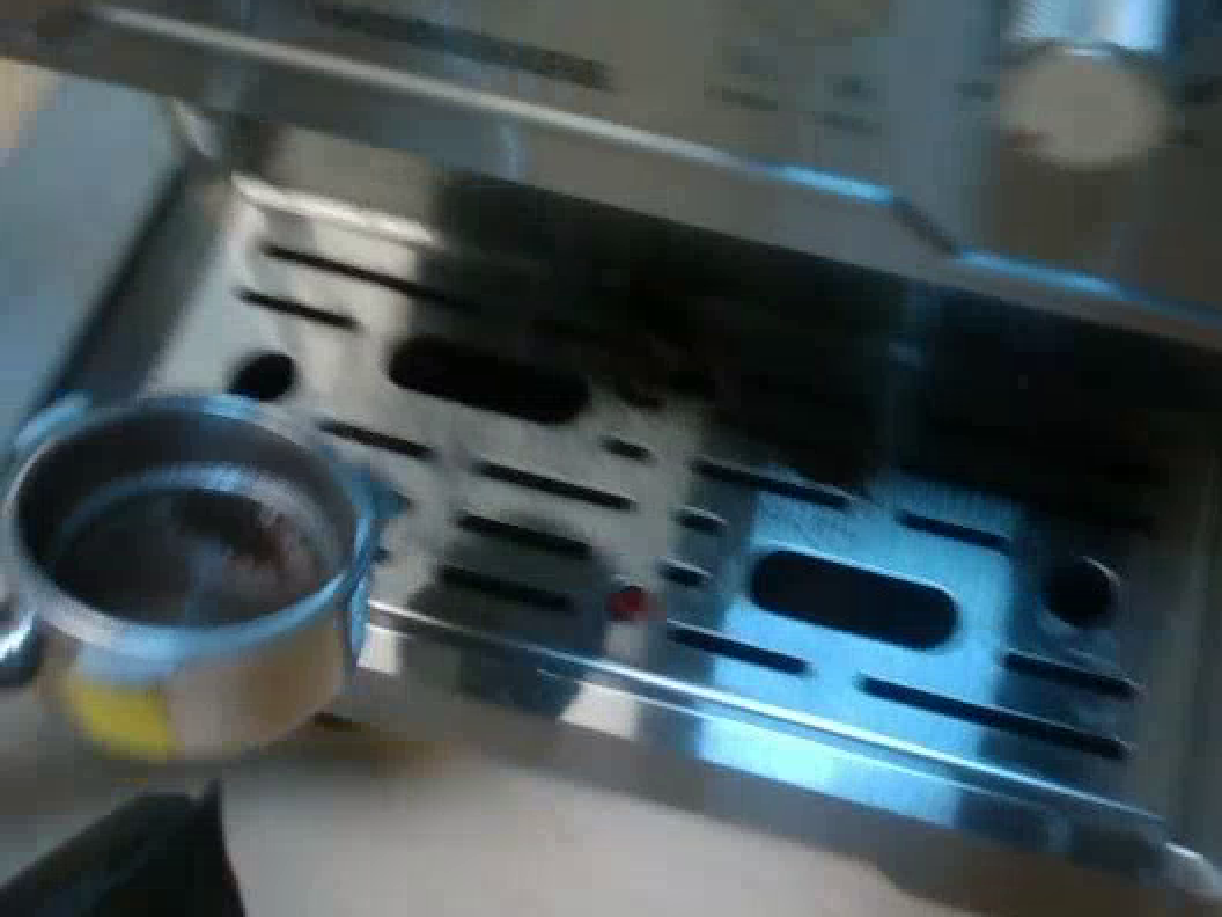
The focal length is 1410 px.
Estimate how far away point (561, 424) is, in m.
0.38
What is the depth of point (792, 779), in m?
0.34
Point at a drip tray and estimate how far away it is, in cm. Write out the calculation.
Location: (875, 587)
Edges: (94, 341), (1206, 692)
Size in pixels = √((1206 - 94)² + (692 - 341)²) = 1166 px
Actual size ≈ 30.5 cm
Distance from the camera = focal length × actual size / size in pixels = 1410 × 30.5 / 1166 = 36.9 cm
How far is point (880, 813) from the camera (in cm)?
34.0
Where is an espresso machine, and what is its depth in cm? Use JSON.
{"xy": [825, 346], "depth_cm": 39.1}
